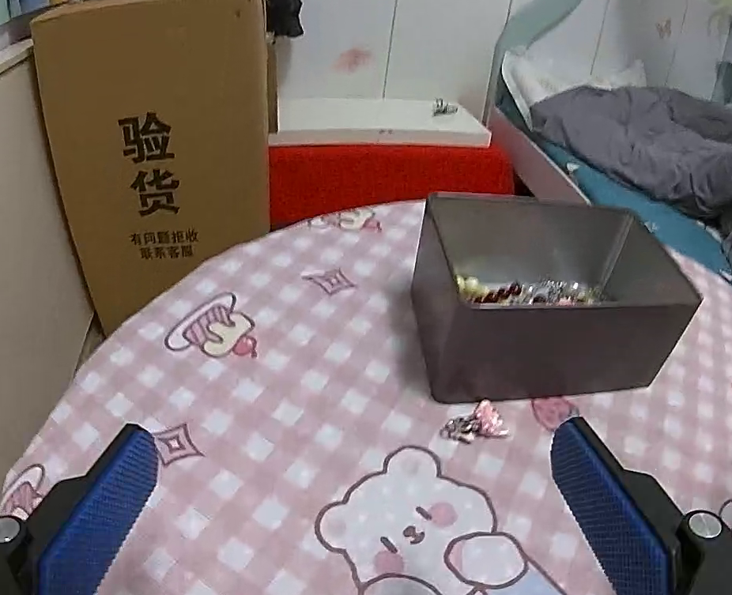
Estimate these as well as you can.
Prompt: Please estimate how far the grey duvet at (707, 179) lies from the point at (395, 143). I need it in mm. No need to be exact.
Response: 859 mm

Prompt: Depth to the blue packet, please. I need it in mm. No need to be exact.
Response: not in the image

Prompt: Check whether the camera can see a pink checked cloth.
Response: yes

